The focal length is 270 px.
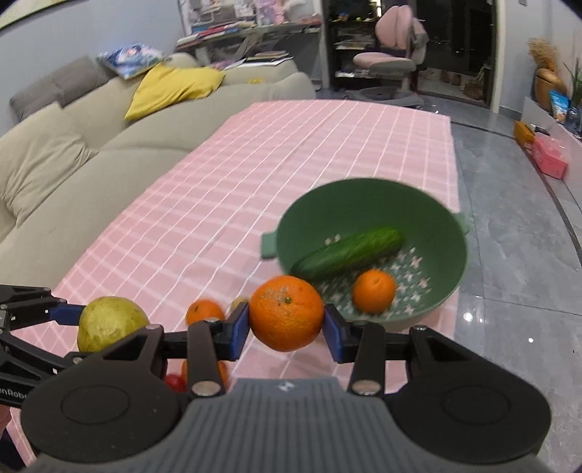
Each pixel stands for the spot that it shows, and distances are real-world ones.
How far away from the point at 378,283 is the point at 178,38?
2151 mm

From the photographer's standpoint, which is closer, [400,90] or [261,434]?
[261,434]

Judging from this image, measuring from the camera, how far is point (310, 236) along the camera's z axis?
32.8cm

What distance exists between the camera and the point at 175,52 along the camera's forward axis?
1489 mm

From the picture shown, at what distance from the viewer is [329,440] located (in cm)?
4.1

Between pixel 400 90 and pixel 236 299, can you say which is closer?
pixel 236 299

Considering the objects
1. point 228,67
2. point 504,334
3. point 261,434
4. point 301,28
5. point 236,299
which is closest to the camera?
point 261,434

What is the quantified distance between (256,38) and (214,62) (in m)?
0.343

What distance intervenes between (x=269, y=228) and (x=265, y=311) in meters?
0.288

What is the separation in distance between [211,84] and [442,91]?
2.589 meters

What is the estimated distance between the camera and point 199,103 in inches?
39.58

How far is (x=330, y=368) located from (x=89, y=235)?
541 mm

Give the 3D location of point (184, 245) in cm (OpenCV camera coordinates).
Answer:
(-15.9, 0.2, 40.2)

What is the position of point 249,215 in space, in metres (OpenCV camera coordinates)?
(-0.059, -0.045, 0.430)

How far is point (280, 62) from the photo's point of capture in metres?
1.266

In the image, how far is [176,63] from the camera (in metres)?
1.268

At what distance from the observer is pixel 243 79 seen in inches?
49.95

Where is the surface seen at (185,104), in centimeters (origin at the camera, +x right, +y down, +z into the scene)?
(-44.7, -61.9, 103.6)

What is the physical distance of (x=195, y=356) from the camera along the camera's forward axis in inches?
2.81

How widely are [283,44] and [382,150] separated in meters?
2.465

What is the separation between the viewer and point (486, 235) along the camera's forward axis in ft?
2.787

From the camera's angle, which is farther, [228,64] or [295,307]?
[228,64]

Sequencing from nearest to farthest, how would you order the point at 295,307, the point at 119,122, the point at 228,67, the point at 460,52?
the point at 295,307
the point at 119,122
the point at 228,67
the point at 460,52
